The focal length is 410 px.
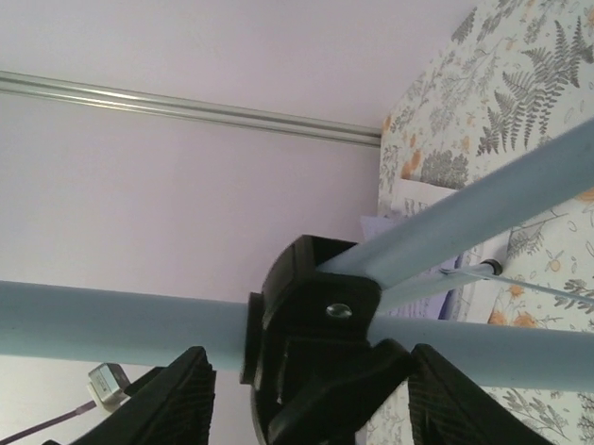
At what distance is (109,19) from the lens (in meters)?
0.574

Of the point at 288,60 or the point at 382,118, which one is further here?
the point at 382,118

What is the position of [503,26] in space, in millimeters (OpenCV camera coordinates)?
(221, -209, 426)

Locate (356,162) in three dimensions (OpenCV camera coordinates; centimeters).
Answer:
(12.3, -12.4, 83.9)

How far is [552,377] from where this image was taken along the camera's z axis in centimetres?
12.2

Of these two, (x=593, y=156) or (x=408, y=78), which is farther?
(x=408, y=78)

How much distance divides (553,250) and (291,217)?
525 millimetres

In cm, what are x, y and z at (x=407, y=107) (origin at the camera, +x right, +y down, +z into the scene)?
(18.4, -19.1, 67.2)

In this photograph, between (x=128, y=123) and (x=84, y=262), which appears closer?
(x=84, y=262)

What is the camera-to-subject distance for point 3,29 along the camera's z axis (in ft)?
2.028

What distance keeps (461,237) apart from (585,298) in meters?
0.262

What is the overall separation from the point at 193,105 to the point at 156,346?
2.443 ft

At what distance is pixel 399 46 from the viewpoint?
57.6cm

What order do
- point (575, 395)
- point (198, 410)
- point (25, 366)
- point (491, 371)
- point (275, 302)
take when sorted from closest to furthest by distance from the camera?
point (198, 410), point (275, 302), point (491, 371), point (575, 395), point (25, 366)

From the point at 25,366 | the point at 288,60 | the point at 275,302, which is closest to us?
the point at 275,302

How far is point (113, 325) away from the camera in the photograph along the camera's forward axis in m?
0.106

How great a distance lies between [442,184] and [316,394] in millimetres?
478

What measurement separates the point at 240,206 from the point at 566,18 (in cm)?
57.8

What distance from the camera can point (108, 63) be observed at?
0.683 m

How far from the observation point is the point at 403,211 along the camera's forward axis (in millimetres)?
633

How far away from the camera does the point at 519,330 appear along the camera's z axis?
0.127m

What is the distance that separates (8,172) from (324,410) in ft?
2.762

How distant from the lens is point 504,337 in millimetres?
123
